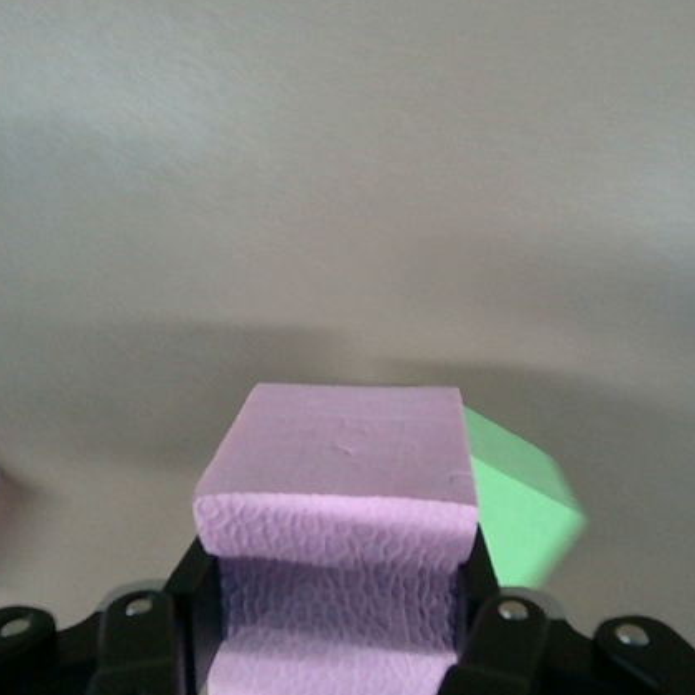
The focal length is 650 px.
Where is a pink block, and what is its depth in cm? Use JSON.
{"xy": [335, 503], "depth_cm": 13.1}
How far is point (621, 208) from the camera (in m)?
0.26
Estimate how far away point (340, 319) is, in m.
0.27
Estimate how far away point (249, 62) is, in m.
0.25
